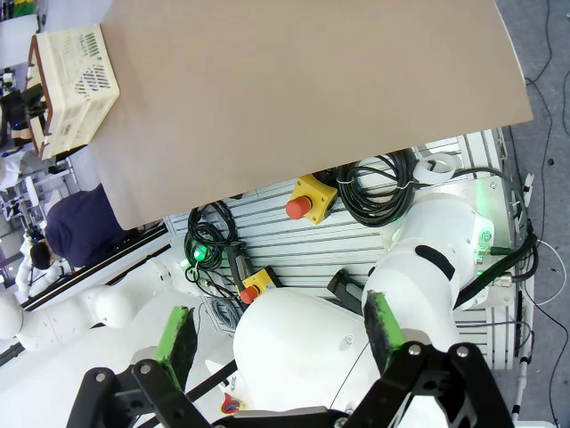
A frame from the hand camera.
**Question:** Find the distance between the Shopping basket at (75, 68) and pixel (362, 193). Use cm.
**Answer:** Around 76.6cm, point to point.

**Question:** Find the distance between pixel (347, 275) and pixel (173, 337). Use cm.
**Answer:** Around 62.0cm, point to point.

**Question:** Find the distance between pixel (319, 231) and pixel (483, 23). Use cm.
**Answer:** Around 52.5cm, point to point.

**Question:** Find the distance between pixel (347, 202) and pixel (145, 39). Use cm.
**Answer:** Around 56.4cm, point to point.

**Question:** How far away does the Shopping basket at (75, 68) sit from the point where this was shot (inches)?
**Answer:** Its depth is about 25.4in.

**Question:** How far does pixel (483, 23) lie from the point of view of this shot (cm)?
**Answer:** Its depth is about 25.7cm.

